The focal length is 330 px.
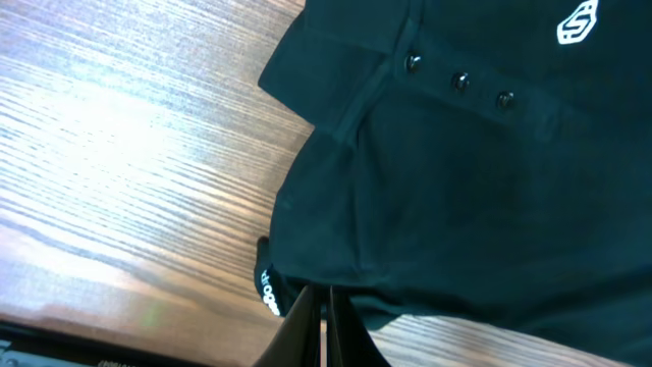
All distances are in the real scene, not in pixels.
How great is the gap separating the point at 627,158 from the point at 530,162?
74mm

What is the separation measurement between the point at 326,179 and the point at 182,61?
121 millimetres

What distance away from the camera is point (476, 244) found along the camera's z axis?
10.95 inches

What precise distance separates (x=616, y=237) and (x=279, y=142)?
294 millimetres

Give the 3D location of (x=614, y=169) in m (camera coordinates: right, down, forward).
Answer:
(0.220, -0.011, 0.250)

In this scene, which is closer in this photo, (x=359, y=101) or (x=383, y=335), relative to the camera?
(x=359, y=101)

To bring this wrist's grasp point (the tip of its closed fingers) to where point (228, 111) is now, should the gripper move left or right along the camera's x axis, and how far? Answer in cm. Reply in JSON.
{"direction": "left", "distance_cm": 6.4}

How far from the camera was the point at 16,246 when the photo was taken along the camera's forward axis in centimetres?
26.8

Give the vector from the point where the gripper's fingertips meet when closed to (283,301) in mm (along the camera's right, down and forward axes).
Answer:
(-35, 64, 182)

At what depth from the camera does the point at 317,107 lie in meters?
0.216

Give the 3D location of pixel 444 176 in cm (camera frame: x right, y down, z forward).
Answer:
(8.9, -0.6, 24.8)

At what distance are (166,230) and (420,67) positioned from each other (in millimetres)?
226

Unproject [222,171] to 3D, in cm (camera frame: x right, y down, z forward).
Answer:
(-7.6, -0.9, 24.2)

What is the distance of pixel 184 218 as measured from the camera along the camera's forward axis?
0.261 meters

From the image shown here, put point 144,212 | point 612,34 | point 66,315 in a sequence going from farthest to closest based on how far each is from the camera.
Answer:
point 66,315
point 144,212
point 612,34

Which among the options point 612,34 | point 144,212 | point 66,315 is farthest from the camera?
point 66,315

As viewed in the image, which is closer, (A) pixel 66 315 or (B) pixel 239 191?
(B) pixel 239 191

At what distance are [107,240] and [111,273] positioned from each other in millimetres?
38

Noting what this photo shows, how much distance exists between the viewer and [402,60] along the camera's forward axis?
20.1 centimetres

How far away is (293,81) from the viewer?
20.9 cm

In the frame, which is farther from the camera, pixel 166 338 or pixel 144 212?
pixel 166 338

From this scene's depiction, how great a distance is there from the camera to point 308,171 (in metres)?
0.238

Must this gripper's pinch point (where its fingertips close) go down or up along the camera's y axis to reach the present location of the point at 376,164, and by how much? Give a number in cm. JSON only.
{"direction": "up", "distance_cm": 4.8}

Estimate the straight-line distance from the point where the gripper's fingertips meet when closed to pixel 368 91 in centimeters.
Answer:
15.2

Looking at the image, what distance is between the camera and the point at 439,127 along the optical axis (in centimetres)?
22.9

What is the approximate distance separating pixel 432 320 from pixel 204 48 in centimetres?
31.3

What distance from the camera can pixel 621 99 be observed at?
0.223 meters
